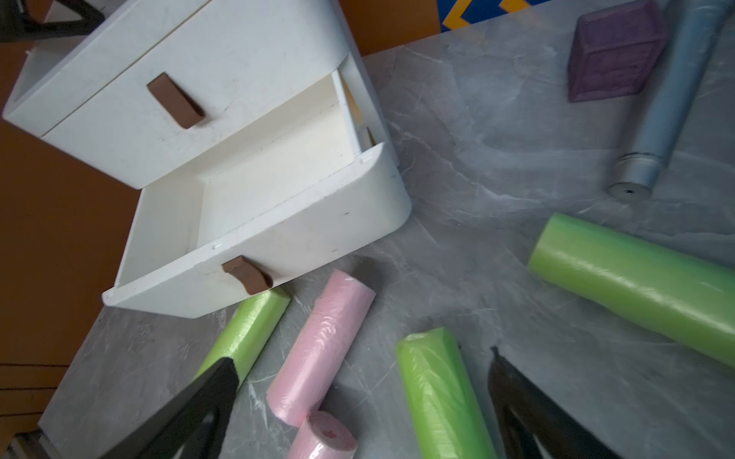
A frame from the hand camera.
lateral correction for the purple cube at x=613, y=52 = right: 8.9in
vertical aim offset for the purple cube at x=613, y=52, gripper frame = up: 4.5in
fingers to the purple cube at x=613, y=52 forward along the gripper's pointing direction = 8.3in
